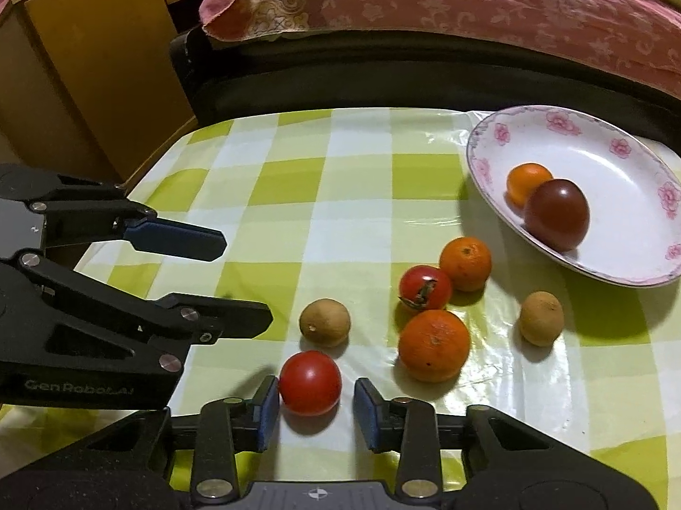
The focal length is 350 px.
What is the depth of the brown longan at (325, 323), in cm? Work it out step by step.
Actual size ≈ 2.7 cm
Edges: (298, 323), (351, 323)
Size in pixels = 351 - 298 = 53 px
Distance = focal length * actual size / size in pixels = 350 * 2.7 / 53 = 17.8 cm
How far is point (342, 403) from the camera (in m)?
0.17
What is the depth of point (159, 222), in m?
0.16
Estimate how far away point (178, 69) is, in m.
0.31
